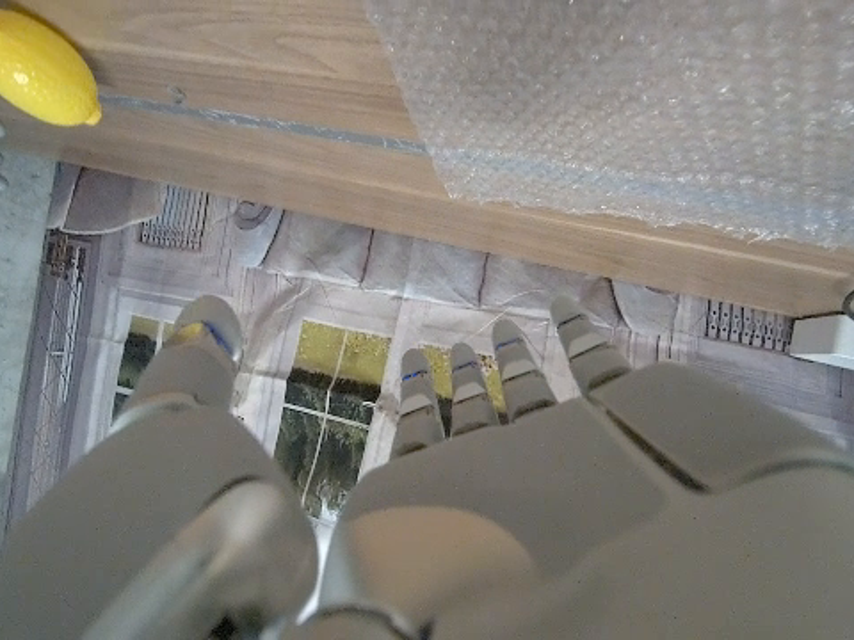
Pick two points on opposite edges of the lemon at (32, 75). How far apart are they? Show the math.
Actual size ≈ 6.0 cm
Edge pixels: (10, 104), (63, 35)
Apparent size = √((63 − 10)² + (104 − 35)²) = 87 px
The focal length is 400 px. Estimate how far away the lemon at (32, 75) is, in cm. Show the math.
Distance = focal length × actual size / apparent size = 400 × 6.0 / 87 = 27.6 cm
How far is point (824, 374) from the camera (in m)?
0.49
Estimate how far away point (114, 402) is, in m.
0.69
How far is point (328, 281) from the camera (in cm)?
61.1
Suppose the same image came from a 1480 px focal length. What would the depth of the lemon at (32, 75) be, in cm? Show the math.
Distance = focal length × actual size / apparent size = 1480 × 6.0 / 87 = 102.1 cm
